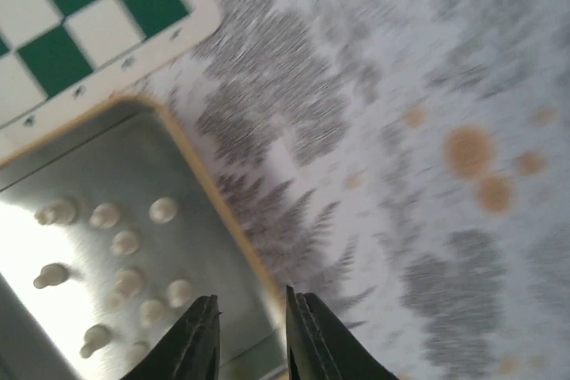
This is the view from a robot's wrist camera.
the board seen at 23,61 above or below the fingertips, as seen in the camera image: above
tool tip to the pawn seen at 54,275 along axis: 0.10 m
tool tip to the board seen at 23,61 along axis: 0.16 m
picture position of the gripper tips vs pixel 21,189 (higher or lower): lower
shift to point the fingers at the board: 0.15 m to the left, 0.06 m up
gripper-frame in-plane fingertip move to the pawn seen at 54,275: 0.14 m to the left, 0.07 m down
